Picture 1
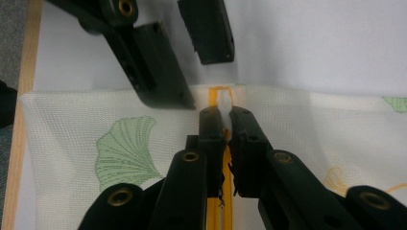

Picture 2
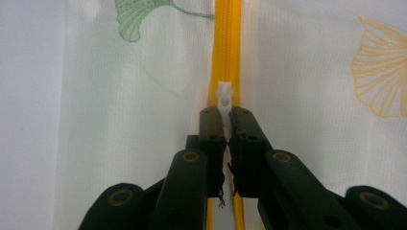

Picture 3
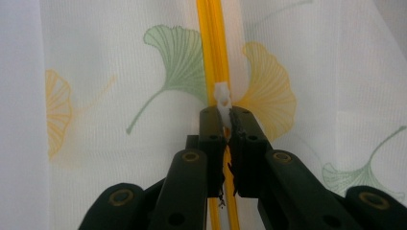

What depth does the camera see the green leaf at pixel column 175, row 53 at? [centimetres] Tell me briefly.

The green leaf at pixel column 175, row 53 sits about 12.7 centimeters away.

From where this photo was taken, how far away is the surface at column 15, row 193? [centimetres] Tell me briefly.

About 11.0 centimeters from the camera.

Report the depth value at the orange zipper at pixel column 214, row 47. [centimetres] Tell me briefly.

Roughly 11.0 centimeters.

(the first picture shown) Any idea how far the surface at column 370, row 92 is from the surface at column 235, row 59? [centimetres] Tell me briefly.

Roughly 11.1 centimeters.

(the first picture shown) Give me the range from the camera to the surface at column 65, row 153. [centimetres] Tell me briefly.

Estimated at 12.1 centimeters.

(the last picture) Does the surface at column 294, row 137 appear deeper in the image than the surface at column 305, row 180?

Yep

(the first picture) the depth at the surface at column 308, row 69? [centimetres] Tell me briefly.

The depth is 16.4 centimeters.

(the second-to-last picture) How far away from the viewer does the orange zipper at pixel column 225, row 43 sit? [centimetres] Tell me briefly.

I'd say 10.4 centimeters.

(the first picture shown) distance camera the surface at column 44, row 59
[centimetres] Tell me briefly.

The surface at column 44, row 59 sits about 14.6 centimeters away.

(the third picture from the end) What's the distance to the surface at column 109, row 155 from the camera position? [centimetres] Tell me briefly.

Approximately 12.3 centimeters.

